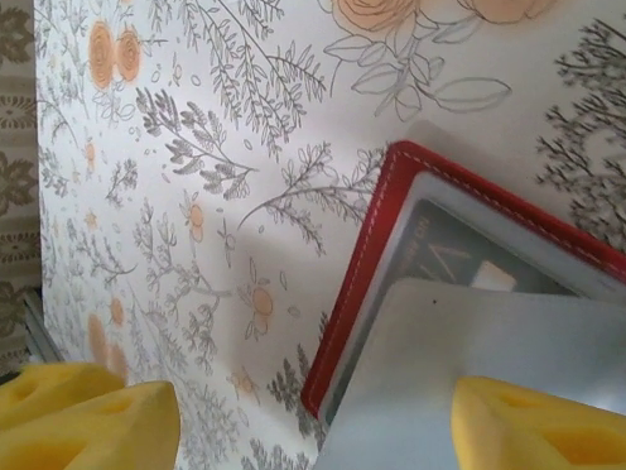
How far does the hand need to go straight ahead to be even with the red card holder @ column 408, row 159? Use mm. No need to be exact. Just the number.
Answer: 61
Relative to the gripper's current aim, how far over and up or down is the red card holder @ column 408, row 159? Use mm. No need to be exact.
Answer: right 27 / up 27
